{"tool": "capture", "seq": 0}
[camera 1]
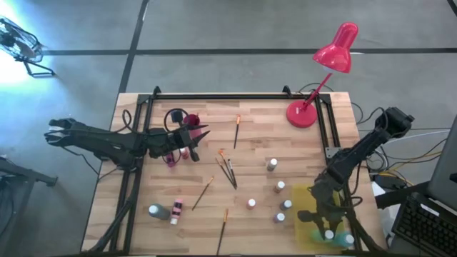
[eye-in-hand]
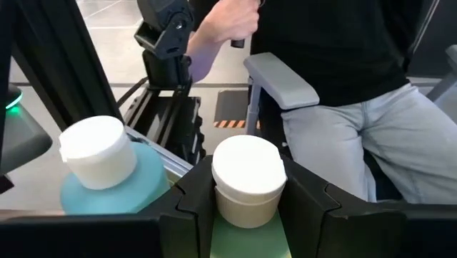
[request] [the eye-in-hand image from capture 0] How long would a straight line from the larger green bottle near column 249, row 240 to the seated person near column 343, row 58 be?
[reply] 561 millimeters
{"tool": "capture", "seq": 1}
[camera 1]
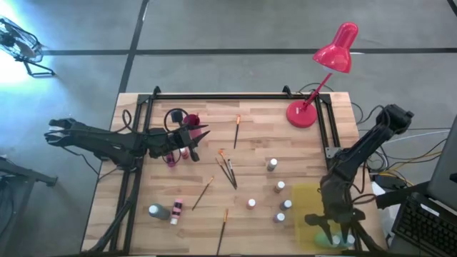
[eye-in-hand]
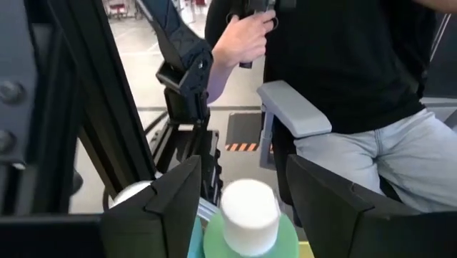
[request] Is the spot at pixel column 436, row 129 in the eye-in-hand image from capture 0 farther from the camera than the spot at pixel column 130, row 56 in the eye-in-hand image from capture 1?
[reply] Nope
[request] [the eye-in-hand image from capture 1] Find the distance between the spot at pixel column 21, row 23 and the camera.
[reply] 91 millimeters
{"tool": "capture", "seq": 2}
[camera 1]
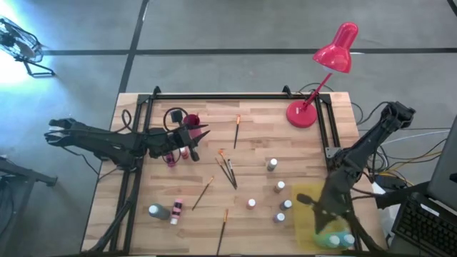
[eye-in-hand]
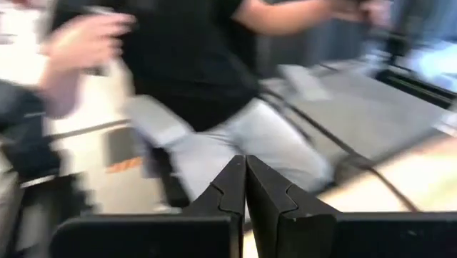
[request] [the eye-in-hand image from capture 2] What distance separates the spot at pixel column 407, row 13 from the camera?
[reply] 634 millimeters
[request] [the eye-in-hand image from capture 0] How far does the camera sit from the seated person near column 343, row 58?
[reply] 543 millimeters
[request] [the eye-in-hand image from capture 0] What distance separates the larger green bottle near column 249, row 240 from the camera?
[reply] 92 millimeters
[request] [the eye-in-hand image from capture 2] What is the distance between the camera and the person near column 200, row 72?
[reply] 623 millimeters
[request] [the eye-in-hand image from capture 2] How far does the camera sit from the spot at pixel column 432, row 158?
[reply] 436 millimeters
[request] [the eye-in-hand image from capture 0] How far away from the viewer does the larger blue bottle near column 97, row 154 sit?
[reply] 99 millimeters
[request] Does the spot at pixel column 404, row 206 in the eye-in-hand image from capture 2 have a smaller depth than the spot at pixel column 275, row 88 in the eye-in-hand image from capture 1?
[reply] Yep
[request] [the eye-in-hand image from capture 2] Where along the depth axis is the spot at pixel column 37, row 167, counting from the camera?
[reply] 357 millimeters
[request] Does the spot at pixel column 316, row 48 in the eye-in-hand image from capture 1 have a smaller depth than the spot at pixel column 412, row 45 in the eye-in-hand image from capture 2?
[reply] Yep
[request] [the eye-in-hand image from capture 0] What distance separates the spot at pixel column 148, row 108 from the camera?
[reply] 373 millimeters
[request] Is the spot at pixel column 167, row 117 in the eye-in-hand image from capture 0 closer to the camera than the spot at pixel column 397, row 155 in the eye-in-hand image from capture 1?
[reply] Yep
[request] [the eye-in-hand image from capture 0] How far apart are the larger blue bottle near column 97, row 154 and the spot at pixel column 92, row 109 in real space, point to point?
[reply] 68 millimeters
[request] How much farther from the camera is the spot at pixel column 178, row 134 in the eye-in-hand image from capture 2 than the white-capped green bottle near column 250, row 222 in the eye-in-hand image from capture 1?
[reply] 483 millimeters
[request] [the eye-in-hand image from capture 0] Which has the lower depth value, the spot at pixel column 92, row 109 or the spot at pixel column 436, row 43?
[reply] The spot at pixel column 92, row 109
